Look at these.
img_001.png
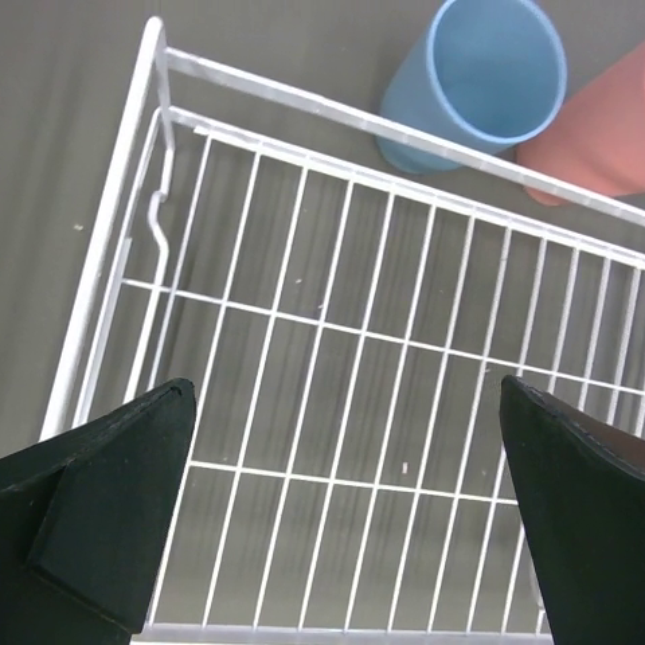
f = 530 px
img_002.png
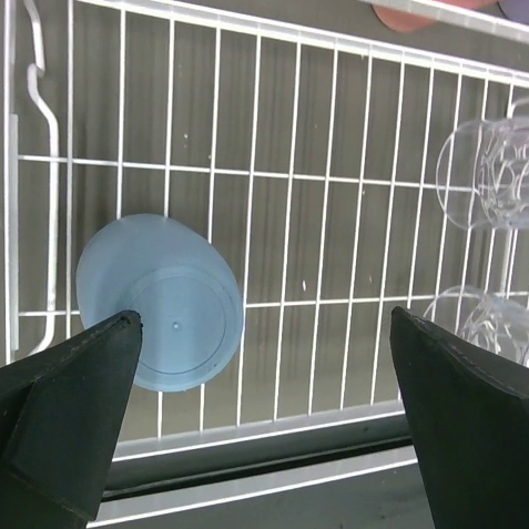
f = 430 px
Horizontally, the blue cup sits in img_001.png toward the right.
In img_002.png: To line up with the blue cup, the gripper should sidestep left.
